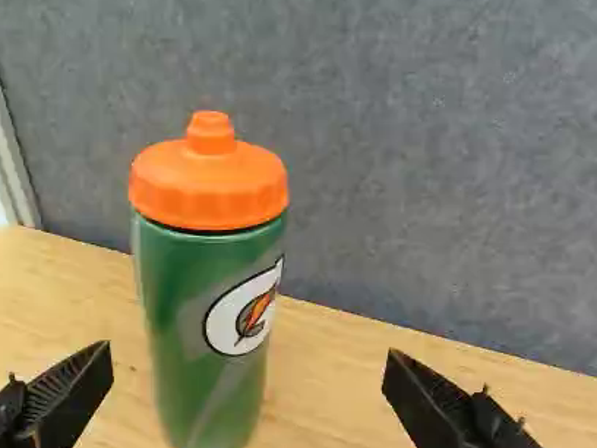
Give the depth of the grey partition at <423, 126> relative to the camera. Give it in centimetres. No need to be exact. 32 centimetres
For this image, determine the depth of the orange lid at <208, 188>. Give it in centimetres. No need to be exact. 13 centimetres
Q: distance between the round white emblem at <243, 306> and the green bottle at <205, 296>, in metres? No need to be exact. 0.02 metres
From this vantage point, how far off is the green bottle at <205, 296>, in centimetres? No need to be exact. 15 centimetres
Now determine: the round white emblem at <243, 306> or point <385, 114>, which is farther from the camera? point <385, 114>
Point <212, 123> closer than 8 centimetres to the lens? no
